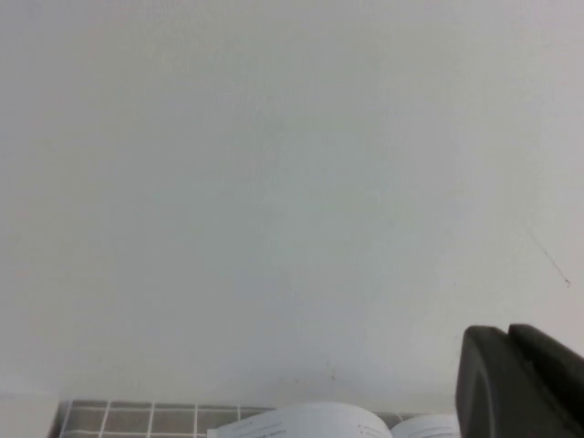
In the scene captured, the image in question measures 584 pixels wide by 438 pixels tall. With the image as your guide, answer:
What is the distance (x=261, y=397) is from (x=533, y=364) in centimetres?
59.9

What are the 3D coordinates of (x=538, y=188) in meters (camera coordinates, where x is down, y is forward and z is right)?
(-0.039, 0.562, 0.253)

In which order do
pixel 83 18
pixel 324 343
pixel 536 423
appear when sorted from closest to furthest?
pixel 536 423 < pixel 83 18 < pixel 324 343

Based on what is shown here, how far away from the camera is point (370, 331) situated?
62.7 centimetres

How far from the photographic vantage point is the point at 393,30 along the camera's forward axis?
0.481 meters

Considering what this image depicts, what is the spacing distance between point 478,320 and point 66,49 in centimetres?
50.5

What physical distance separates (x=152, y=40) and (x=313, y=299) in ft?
1.007

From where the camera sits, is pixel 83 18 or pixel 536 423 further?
pixel 83 18

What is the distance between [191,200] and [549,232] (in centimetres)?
37.5

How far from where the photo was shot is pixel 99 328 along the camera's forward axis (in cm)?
59.8

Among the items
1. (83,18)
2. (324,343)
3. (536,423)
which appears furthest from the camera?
(324,343)

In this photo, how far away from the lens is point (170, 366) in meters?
0.628

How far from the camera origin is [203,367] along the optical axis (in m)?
0.632

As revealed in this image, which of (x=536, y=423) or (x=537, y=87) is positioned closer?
(x=536, y=423)

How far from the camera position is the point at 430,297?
0.613 metres

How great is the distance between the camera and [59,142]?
50.3 centimetres

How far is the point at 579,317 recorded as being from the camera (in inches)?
25.21

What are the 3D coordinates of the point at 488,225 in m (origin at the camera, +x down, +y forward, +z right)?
(-0.001, 0.577, 0.208)

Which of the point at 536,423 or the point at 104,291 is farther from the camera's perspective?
the point at 104,291

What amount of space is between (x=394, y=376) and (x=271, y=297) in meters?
0.189

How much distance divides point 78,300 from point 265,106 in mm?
283

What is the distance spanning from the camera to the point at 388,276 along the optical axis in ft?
1.952

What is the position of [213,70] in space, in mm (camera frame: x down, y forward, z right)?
(-136, 483, -66)
